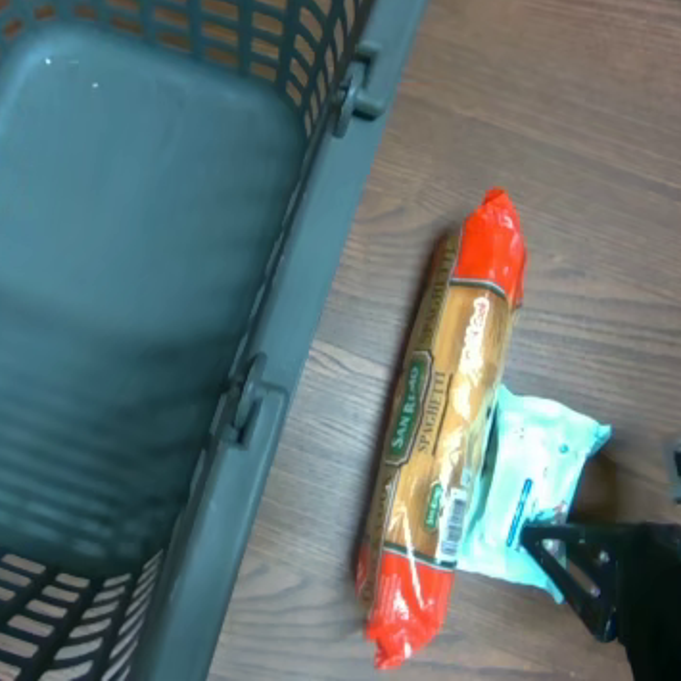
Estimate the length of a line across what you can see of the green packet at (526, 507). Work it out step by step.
Real span ≈ 12.5 cm
Edges: (505, 579), (557, 403)
Apparent span = √((557 - 505)² + (579 - 403)²) = 184 px
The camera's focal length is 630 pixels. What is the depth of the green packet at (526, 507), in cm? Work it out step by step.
Depth = focal length × real span / apparent span = 630 × 12.5 / 184 = 42.8 cm
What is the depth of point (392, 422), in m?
0.425
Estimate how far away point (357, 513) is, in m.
0.441
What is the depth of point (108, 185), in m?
0.444
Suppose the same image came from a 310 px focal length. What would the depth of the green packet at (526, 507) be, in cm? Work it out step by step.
Depth = focal length × real span / apparent span = 310 × 12.5 / 184 = 21.1 cm
